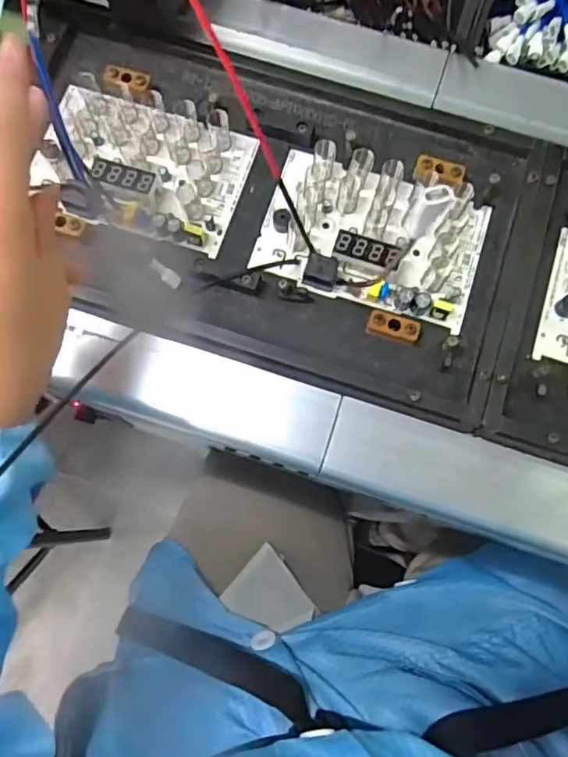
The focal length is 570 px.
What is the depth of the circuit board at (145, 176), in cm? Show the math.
Endpoints: (48, 130), (238, 203)
True span: about 12.9 cm
Apparent span = sqrt((238 - 48)^2 + (203 - 130)^2) = 204 px
Depth = focal length * true span / apparent span = 570 * 12.9 / 204 = 36.0 cm
